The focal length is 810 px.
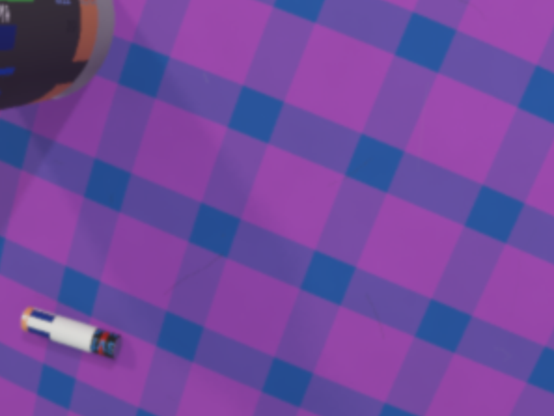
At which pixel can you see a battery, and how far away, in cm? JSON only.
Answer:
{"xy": [71, 332], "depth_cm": 32.9}

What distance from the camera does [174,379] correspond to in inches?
13.12

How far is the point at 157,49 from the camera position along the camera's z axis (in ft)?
1.00

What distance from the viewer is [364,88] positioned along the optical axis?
291 millimetres

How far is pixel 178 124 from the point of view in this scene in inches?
12.20
